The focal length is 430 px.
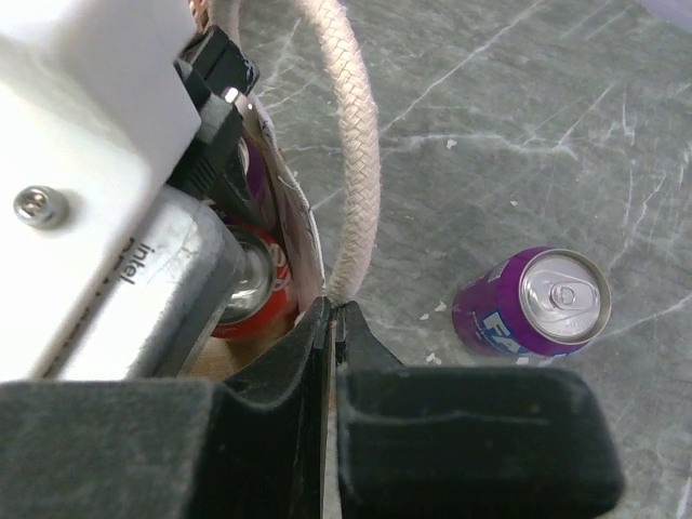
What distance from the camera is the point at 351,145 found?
13.2 cm

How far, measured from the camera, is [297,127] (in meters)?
0.373

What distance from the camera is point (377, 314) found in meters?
0.340

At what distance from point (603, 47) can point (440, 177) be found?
0.743 ft

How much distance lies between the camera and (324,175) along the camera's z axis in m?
0.365

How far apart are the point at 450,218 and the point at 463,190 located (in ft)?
0.096

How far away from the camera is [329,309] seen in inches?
5.18

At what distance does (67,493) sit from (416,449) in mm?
24

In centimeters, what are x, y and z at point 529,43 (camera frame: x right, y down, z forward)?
(17.1, -20.8, 41.2)

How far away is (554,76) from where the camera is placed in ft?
1.330

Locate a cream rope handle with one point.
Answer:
(359, 141)

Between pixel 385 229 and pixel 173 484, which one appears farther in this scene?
pixel 385 229

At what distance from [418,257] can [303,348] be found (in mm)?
266

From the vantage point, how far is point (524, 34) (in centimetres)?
41.4

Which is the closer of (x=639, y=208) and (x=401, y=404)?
(x=401, y=404)

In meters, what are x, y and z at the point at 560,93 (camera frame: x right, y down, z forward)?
(0.197, -0.155, 0.401)

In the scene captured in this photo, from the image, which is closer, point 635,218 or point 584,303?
point 584,303

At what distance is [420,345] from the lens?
336 mm
